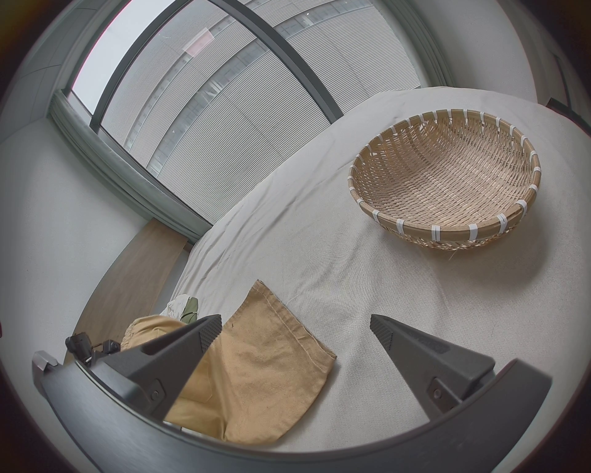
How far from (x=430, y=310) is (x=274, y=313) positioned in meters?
0.244

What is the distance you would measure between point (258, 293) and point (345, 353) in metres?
0.223

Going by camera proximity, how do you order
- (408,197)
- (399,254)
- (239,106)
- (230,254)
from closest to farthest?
(399,254) → (408,197) → (230,254) → (239,106)

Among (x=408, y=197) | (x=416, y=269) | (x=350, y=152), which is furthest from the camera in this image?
(x=350, y=152)

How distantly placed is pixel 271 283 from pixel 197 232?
127.7 centimetres

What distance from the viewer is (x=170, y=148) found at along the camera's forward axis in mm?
952

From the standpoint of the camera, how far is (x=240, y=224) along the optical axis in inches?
29.58

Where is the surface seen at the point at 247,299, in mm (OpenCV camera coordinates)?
(-110, 143, 348)

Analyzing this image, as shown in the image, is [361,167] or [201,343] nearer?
[201,343]

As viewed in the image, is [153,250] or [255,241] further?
[153,250]

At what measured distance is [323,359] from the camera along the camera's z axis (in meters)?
0.169

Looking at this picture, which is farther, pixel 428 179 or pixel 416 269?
pixel 428 179

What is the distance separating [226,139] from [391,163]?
1.167 m

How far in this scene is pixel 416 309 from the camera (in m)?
0.140

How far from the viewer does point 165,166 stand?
1025 millimetres

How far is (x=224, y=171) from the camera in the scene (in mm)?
1144

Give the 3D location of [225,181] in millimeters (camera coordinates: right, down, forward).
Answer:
(-558, -452, 1195)

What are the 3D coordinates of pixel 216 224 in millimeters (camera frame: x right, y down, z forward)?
(-638, -109, 1225)

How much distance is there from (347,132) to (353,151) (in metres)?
0.236

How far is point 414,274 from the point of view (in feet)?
0.535

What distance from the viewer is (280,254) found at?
38.3 centimetres

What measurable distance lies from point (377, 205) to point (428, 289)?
5.92 inches

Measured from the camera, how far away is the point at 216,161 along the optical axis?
1.091 meters
